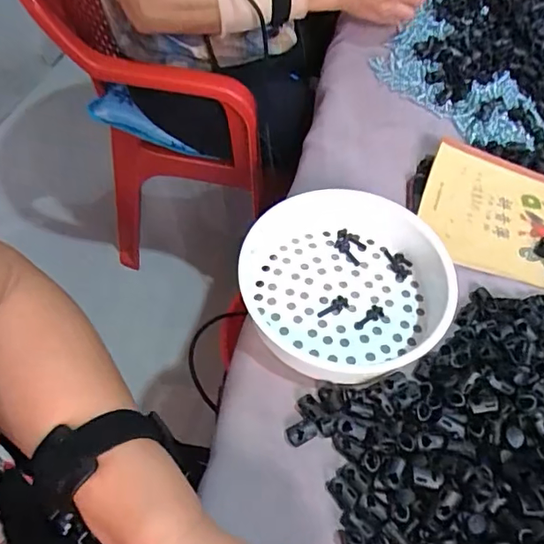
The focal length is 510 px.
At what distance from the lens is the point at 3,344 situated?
0.977ft

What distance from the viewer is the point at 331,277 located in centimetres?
44.0

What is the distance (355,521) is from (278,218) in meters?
0.24

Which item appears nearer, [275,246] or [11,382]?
[11,382]

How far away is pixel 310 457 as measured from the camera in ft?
1.17

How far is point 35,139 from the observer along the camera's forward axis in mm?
1213

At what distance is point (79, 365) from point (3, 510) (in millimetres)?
94

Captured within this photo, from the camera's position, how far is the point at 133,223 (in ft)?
3.27

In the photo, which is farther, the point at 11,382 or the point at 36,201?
the point at 36,201

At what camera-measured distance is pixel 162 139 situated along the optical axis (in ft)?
2.67

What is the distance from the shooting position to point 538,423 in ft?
1.08

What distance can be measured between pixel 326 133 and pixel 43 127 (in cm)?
90.3

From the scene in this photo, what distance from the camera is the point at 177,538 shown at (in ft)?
0.83

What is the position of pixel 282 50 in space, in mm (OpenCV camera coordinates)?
(16, -342, 793)

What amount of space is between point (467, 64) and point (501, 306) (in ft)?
1.12

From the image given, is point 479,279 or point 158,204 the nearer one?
point 479,279

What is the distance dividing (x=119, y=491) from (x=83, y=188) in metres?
1.03

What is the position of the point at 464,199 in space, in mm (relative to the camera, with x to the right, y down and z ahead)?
(190, -72, 505)

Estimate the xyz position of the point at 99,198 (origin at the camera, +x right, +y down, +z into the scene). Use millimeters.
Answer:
(-395, -169, 1174)

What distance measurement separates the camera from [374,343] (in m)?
0.41

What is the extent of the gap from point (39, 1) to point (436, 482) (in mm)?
669

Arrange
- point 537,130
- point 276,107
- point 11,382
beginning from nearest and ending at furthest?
1. point 11,382
2. point 537,130
3. point 276,107

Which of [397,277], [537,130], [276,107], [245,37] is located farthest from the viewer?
[276,107]
